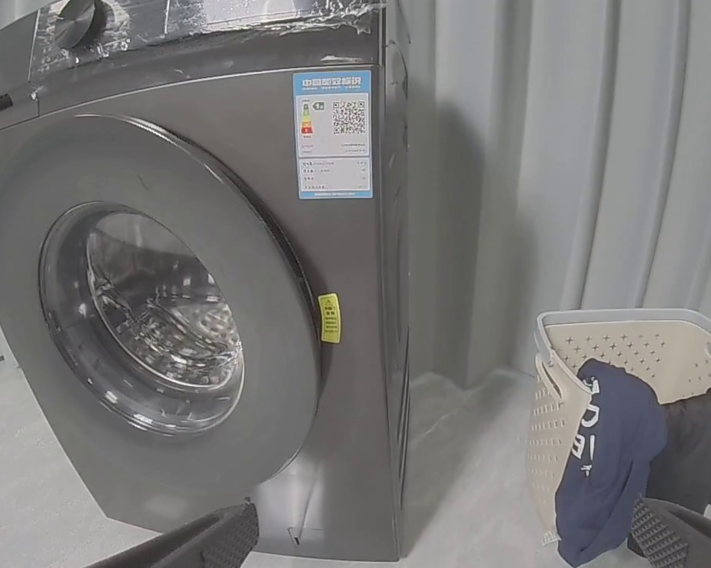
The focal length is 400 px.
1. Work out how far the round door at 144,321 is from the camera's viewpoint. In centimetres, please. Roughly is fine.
57 centimetres
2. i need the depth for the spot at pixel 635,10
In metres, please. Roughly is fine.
0.65 metres
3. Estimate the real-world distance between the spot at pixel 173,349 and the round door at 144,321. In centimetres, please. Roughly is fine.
6 centimetres
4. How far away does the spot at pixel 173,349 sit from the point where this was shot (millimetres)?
583 millimetres
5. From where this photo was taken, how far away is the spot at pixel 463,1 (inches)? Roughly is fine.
28 inches
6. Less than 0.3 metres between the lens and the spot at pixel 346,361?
No
